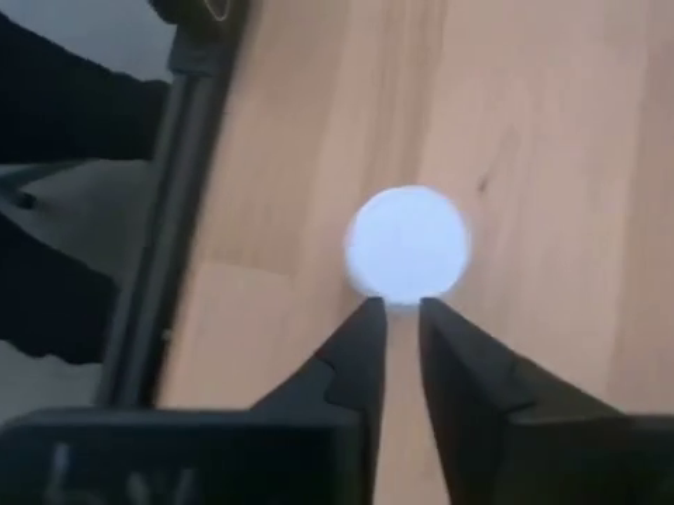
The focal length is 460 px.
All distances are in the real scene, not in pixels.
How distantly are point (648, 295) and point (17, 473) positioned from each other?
0.218m

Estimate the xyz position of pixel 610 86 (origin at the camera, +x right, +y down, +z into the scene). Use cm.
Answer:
(12.5, -7.6, 20.2)

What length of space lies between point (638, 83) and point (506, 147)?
2.67 inches

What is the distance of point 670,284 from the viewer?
187mm

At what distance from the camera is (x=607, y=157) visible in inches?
7.77

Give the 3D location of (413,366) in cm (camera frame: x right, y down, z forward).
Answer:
(3.3, 4.9, 19.4)

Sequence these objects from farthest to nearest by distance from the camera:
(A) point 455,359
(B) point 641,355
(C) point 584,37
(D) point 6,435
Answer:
(C) point 584,37 → (B) point 641,355 → (A) point 455,359 → (D) point 6,435

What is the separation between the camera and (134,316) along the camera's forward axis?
0.207 metres

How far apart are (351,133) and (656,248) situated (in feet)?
0.469

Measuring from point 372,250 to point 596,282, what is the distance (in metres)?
0.117

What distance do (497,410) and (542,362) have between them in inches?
5.68

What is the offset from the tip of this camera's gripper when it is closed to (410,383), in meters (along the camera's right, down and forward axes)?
(0.016, 0.037, 0.084)

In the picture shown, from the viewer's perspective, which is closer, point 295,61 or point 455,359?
point 455,359

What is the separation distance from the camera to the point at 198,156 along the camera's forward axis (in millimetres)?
216

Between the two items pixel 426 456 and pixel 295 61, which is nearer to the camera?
pixel 426 456

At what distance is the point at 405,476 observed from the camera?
187mm

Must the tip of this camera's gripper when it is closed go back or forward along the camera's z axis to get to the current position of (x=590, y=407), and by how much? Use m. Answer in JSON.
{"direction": "back", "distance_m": 0.049}

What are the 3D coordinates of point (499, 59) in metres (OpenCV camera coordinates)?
(0.076, -0.090, 0.209)

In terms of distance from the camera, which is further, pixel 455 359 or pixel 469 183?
pixel 469 183

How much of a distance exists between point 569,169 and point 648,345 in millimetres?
82

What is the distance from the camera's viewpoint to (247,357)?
20.2 centimetres

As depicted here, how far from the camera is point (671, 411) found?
0.589ft

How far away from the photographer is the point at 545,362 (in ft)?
0.616

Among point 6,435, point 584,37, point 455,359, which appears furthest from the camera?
point 584,37

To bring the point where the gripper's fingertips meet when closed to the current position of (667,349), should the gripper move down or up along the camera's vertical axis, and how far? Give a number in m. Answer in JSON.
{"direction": "down", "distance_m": 0.022}

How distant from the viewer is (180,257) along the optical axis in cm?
21.2

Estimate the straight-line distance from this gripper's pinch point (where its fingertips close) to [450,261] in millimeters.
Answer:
31
